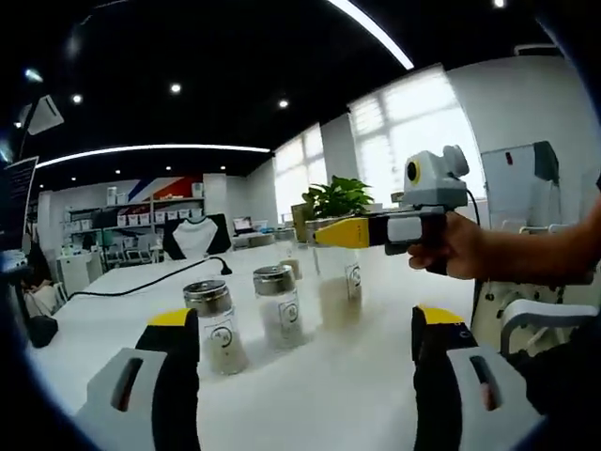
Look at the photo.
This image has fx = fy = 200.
**From where this photo was taken, how far away is the potted green plant at <336, 197>?
A: 1.01 m
B: 2.19 m**
A: 1.01 m

**Looking at this photo, what's the depth of the spot at pixel <150, 193>?
A: 1.75 m
B: 3.82 m**
B: 3.82 m

**camera to the spot at pixel <209, 344> longer than camera to the spot at pixel <355, 164>?
A: Yes
B: No**
B: No

**From the camera, how far is the spot at pixel <245, 330>?
A: 0.13 m
B: 0.66 m
C: 0.23 m
D: 0.39 m**
C: 0.23 m

**Which is farther away in this picture, the spot at pixel <334, 354> or the spot at pixel <395, 175>?
A: the spot at pixel <334, 354>
B: the spot at pixel <395, 175>**
B: the spot at pixel <395, 175>

